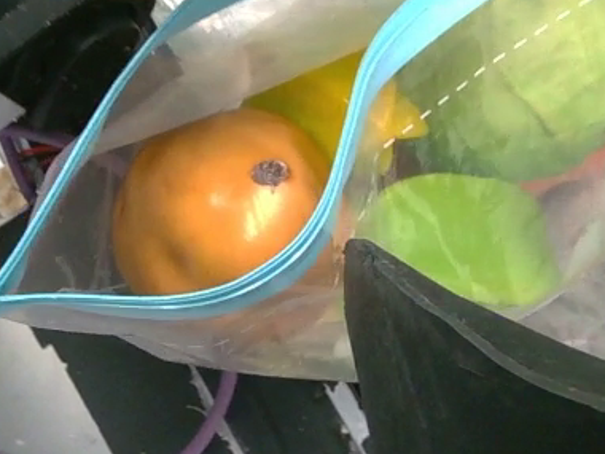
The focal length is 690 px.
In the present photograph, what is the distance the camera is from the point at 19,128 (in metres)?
0.258

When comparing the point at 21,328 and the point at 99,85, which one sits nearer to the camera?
the point at 99,85

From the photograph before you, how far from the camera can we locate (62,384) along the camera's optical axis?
0.340 m

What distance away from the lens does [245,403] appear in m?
0.349

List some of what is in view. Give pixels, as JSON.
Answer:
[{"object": "orange fruit", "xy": [214, 203]}]

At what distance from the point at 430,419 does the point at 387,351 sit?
0.066ft

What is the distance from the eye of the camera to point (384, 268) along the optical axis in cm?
12.7

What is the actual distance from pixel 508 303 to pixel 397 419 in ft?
0.467

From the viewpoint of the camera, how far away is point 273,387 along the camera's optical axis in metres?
0.352

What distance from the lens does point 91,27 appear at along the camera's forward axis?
0.727 ft

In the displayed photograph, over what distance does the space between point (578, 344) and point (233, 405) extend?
0.558ft

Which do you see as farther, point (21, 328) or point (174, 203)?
point (21, 328)

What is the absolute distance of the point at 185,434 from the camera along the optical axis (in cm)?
34.4

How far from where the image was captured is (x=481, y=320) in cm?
10.4

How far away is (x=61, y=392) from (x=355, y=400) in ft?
0.480

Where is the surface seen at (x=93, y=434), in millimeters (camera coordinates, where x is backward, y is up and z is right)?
(-341, -103, -105)

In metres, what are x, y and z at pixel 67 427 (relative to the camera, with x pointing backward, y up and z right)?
(-0.340, -0.101, -0.118)
